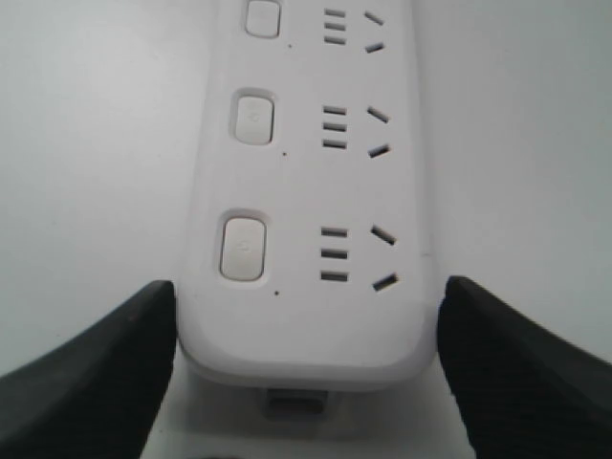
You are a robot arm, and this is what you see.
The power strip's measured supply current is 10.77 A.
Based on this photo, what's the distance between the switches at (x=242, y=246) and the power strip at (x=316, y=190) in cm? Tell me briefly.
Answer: Around 2.5 cm, point to point.
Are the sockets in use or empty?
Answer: Empty, nothing plugged in
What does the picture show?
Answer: A white power strip lies on a pale surface, with two dark gripper fingers on either side of its near end.
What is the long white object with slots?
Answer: It is a power strip with several sockets and switches.
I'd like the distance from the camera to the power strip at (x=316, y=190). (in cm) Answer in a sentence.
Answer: It's about 12.6 cm away.
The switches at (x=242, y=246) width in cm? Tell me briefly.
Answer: Approximately 1.0 cm.
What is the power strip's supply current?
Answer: 10.77 A
